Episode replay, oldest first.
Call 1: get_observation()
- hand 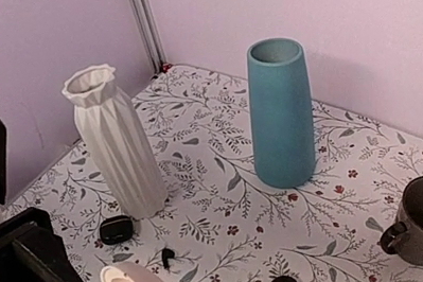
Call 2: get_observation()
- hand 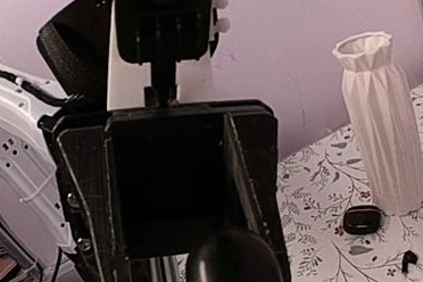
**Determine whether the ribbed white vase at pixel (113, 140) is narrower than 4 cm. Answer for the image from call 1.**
Nope.

